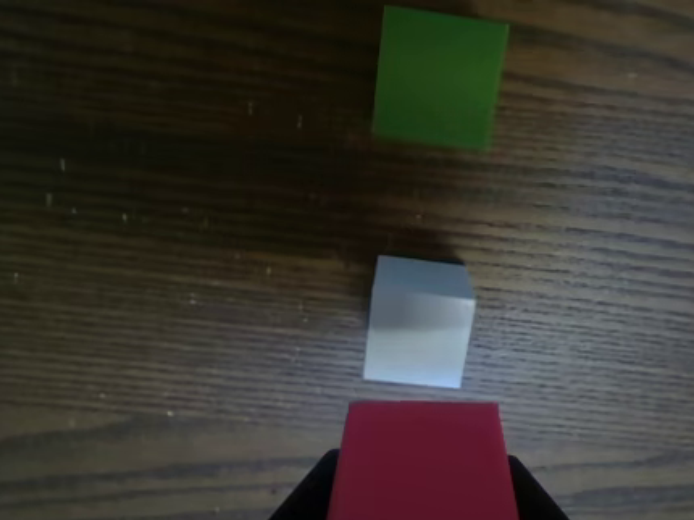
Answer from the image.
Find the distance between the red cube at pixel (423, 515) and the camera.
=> 7.1 centimetres.
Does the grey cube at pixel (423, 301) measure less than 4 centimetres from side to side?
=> Yes.
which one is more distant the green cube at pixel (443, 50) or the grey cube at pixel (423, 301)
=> The grey cube.
